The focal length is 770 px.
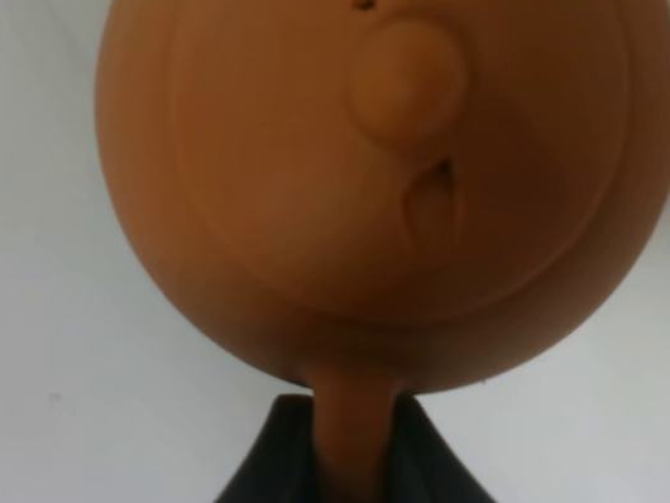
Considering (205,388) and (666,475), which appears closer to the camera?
(666,475)

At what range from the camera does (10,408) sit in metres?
0.377

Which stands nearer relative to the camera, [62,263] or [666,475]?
[666,475]

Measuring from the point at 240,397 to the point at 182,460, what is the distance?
1.76 inches

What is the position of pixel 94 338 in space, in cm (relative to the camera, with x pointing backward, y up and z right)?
(-39.4, -4.4, -12.3)

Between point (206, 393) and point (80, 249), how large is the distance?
10.2 centimetres

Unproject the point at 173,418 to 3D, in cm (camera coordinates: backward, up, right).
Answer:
(-40.8, -8.8, -8.5)

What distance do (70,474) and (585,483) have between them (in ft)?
0.799

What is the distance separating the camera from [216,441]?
0.418 m

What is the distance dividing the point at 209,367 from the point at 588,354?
22.2 centimetres

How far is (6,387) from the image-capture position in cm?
37.7

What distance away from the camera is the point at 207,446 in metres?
0.415

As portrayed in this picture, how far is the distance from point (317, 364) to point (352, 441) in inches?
0.40

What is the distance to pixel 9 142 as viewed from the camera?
0.381 m

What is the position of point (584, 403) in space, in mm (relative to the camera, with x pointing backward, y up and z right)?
(-281, -55, 90)

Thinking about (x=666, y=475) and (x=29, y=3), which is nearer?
(x=666, y=475)

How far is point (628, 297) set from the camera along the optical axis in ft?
0.766

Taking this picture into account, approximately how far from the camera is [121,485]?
397 millimetres

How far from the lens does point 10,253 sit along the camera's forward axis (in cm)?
37.8

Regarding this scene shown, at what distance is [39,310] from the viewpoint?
38.3 cm
